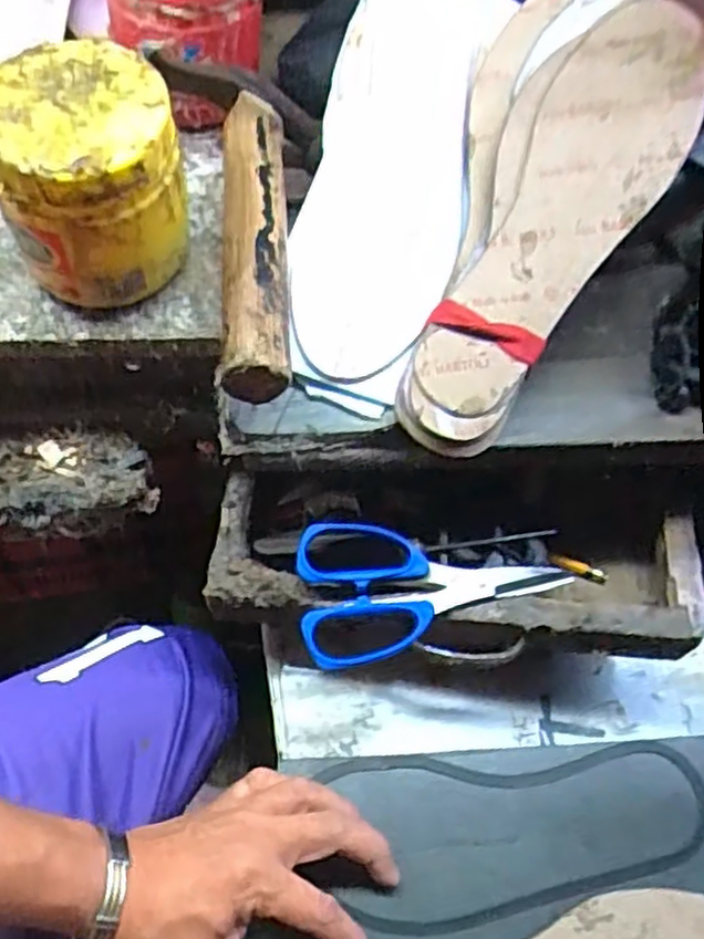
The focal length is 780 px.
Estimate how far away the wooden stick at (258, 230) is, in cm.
42.9
